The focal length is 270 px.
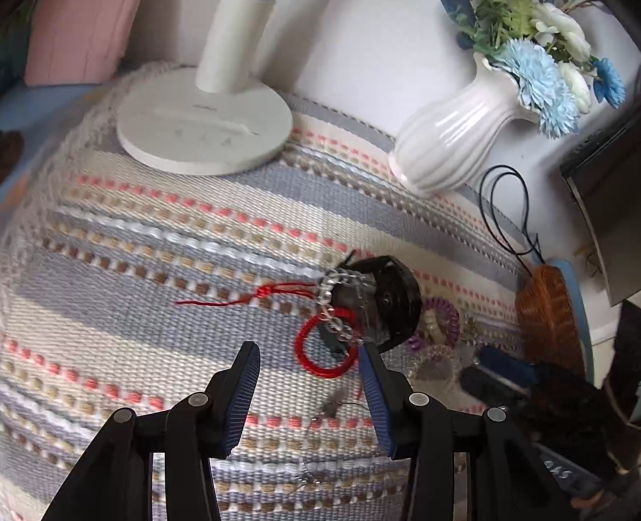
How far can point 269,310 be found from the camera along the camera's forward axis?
0.145m

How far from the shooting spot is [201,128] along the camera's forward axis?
0.161 metres

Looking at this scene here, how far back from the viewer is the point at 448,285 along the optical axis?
0.233 m

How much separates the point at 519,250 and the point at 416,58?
374 millimetres

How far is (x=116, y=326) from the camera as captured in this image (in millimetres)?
101

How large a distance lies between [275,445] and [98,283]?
12.7cm

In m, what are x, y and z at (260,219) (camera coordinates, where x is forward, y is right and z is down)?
(0.169, -0.039, -0.027)

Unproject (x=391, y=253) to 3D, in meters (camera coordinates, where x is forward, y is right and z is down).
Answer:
(0.213, 0.058, -0.006)

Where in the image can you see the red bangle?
(323, 349)

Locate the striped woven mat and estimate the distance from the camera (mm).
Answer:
(152, 259), 125 mm

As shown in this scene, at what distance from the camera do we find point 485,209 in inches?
14.49

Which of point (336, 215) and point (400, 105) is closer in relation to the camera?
point (336, 215)

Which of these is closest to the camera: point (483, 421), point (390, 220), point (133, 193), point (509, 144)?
point (483, 421)

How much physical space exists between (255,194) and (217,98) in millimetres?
100

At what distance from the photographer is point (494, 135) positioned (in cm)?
19.3

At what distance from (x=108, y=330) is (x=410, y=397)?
5.41 inches

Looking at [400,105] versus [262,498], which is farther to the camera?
[400,105]

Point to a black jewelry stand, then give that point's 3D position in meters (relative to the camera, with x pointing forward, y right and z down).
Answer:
(377, 304), at (0.153, 0.034, 0.025)

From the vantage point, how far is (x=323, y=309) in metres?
0.130

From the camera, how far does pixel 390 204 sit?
0.242 meters
